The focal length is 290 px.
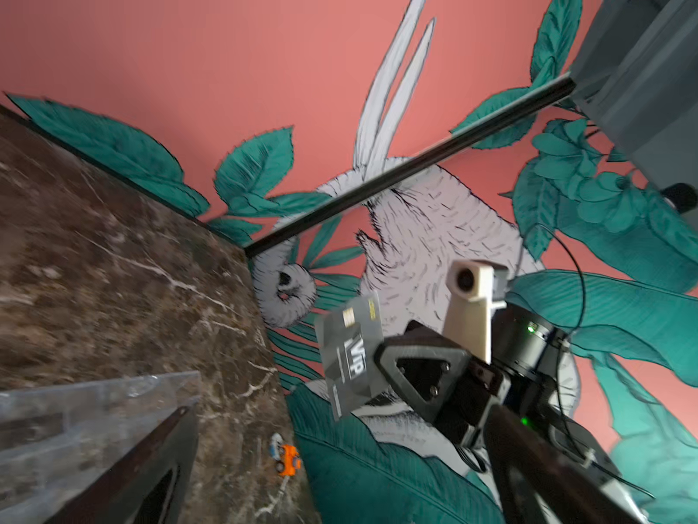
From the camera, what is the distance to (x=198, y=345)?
0.453 m

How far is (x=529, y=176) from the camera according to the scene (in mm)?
755

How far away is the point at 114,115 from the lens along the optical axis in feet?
1.275

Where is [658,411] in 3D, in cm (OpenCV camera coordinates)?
(59.2, 26.8, 59.3)

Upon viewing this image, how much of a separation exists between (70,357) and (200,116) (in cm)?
34.9

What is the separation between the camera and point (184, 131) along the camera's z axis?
458mm

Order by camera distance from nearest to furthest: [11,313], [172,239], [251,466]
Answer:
1. [11,313]
2. [251,466]
3. [172,239]

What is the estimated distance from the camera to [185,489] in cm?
9.0

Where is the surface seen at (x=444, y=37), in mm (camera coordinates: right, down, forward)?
(171, -379, 527)

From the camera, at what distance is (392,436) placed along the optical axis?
67.3 centimetres

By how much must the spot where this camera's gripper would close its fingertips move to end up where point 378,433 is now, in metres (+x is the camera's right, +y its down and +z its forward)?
(0.069, 0.316, 0.583)

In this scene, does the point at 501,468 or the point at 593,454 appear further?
the point at 593,454

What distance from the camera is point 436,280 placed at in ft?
2.411

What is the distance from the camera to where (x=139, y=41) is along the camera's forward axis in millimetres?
333

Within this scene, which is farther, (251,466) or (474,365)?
(251,466)

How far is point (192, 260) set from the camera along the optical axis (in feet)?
1.722

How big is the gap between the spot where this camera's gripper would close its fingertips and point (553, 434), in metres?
0.290

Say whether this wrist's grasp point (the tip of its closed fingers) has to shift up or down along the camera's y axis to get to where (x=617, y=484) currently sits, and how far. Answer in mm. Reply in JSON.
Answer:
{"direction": "down", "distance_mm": 144}

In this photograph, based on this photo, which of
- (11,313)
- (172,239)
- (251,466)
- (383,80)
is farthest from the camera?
(383,80)

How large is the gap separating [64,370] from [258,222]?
534mm

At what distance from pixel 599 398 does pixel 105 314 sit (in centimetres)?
85.5

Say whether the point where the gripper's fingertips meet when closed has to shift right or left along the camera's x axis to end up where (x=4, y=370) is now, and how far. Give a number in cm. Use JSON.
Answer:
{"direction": "left", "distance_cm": 26.9}

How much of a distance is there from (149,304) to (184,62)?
30.6 cm

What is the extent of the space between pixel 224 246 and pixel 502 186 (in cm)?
70.2

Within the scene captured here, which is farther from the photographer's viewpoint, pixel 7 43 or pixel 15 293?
pixel 7 43

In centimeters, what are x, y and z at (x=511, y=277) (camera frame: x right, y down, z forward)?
(37.9, 3.3, 70.4)

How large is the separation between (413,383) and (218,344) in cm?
37.2
